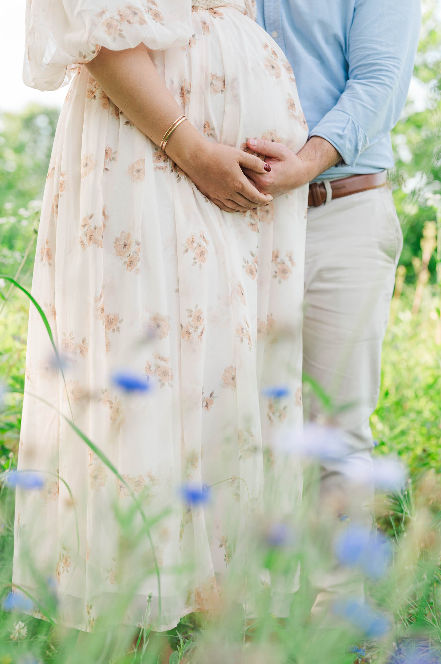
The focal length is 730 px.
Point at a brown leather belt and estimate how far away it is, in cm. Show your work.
Pixel: (345, 187)
Opposite edges: (309, 196), (386, 176)
Apparent size = √((386 - 309)² + (196 - 176)²) = 80 px
Real size ≈ 18.8 cm
Depth = focal length · real size / apparent size = 730 · 18.8 / 80 = 171.6 cm
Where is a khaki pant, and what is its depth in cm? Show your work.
Pixel: (349, 336)
Opposite edges: (319, 611), (359, 193)
Apparent size = √((359 - 319)² + (611 - 193)²) = 420 px
Real size ≈ 98.9 cm
Depth = focal length · real size / apparent size = 730 · 98.9 / 420 = 171.9 cm
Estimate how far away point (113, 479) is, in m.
1.366
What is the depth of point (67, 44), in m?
1.402
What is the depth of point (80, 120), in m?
1.544
